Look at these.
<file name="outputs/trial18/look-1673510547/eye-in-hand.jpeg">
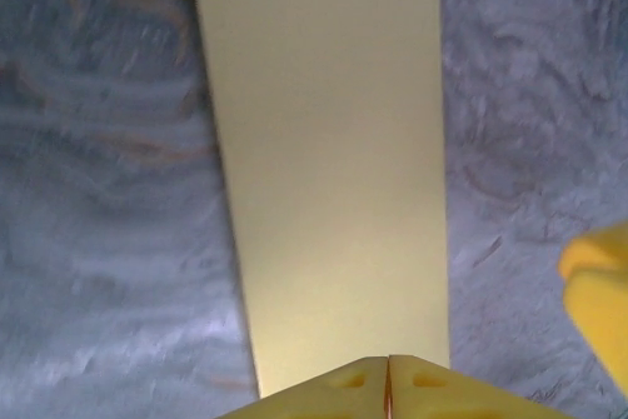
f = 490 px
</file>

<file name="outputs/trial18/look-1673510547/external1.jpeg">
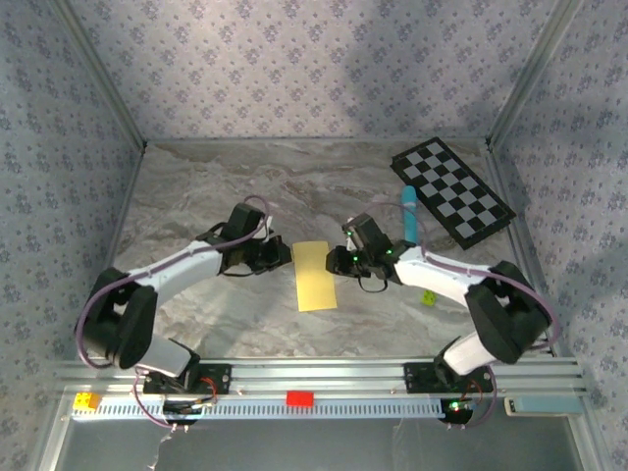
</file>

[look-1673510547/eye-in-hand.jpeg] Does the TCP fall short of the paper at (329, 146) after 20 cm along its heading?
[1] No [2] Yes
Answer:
[1] No
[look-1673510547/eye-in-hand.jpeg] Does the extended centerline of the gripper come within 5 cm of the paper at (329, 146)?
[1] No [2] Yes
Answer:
[2] Yes
